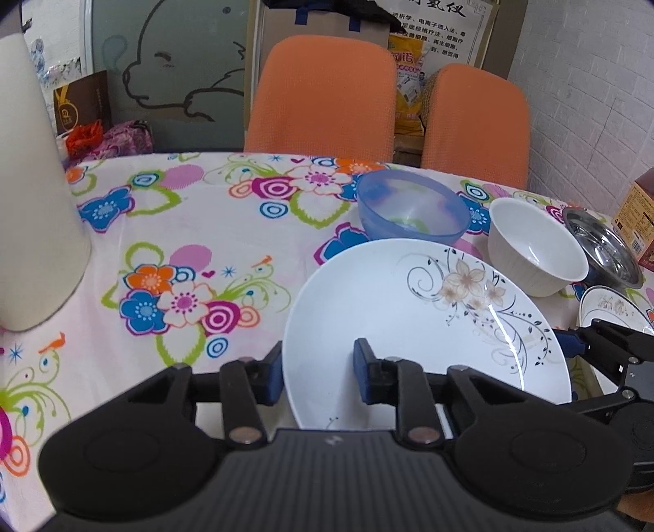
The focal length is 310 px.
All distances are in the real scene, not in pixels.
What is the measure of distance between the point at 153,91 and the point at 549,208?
1538 millimetres

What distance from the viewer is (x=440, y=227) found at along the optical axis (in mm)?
270

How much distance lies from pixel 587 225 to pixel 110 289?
0.537 meters

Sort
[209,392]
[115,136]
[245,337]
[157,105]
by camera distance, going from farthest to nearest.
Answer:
[157,105] → [115,136] → [245,337] → [209,392]

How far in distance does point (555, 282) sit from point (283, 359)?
0.225 meters

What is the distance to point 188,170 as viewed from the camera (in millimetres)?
322

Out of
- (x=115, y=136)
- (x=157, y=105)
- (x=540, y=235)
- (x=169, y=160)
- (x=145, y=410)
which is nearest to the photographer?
(x=145, y=410)

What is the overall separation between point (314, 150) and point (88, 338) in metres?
0.704

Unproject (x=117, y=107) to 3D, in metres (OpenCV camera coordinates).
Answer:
(-1.076, -0.806, 1.033)

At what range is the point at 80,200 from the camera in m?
0.260

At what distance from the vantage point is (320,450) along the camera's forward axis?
0.056m

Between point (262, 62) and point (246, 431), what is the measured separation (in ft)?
3.785

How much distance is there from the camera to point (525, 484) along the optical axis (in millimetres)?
39

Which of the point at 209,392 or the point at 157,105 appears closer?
the point at 209,392

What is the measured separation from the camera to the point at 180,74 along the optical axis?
100.4cm

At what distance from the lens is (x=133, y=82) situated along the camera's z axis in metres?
0.967

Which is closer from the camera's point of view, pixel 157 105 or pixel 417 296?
pixel 417 296

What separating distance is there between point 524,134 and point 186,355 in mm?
1041

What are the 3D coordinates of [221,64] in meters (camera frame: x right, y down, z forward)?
(-0.499, -0.889, 1.011)

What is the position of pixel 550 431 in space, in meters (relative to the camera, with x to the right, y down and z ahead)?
(0.050, 0.037, 0.051)

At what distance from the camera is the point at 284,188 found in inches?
12.30

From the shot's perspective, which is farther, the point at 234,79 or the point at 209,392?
the point at 234,79

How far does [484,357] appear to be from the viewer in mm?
178
